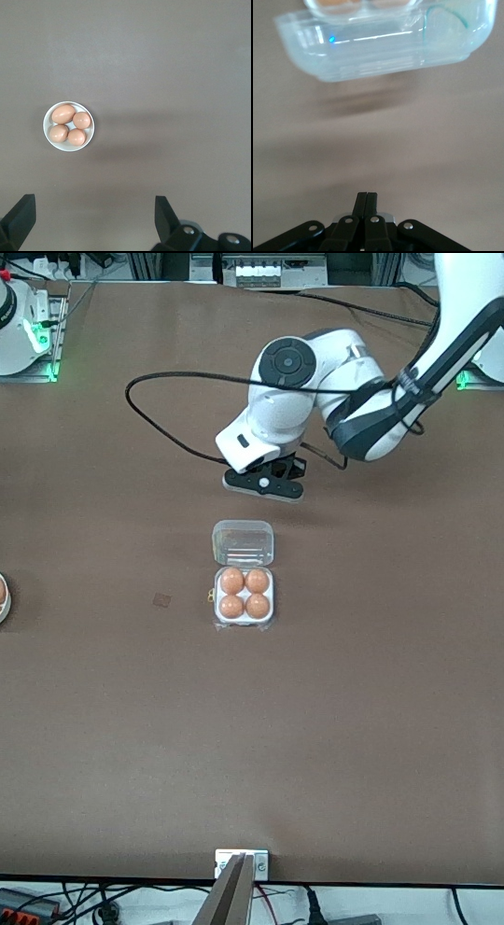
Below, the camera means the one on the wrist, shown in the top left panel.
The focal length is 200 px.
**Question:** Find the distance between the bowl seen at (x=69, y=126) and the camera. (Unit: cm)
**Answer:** 49 cm or so.

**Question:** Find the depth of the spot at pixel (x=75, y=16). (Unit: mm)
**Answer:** Estimated at 459 mm.

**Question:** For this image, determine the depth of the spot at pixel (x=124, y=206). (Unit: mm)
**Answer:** It's about 566 mm away.

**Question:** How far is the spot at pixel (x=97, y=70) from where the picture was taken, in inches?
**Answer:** Roughly 19 in.

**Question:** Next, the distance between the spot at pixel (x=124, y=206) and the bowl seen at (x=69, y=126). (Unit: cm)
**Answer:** Estimated: 27 cm.

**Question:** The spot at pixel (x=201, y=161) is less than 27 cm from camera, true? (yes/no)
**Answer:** No

